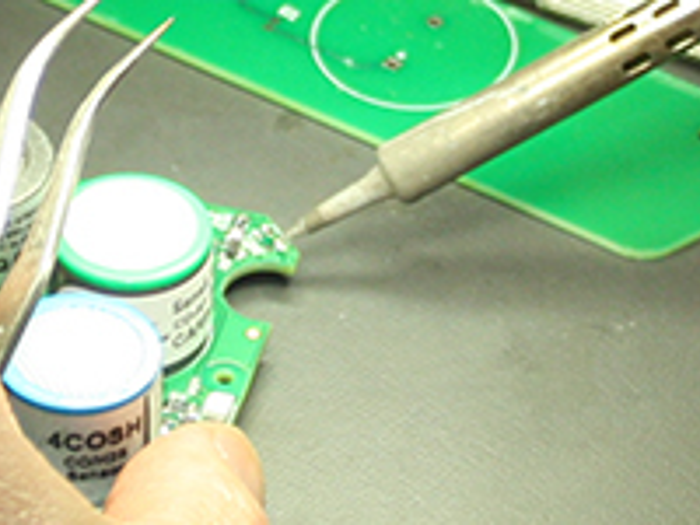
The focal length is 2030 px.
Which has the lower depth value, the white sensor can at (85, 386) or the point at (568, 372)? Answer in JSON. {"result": "white sensor can at (85, 386)"}
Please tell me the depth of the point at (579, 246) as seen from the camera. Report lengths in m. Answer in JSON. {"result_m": 0.275}
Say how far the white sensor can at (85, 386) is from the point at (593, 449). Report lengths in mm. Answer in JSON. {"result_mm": 66}
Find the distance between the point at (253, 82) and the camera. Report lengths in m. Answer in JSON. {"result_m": 0.289}
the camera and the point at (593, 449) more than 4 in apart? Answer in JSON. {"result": true}
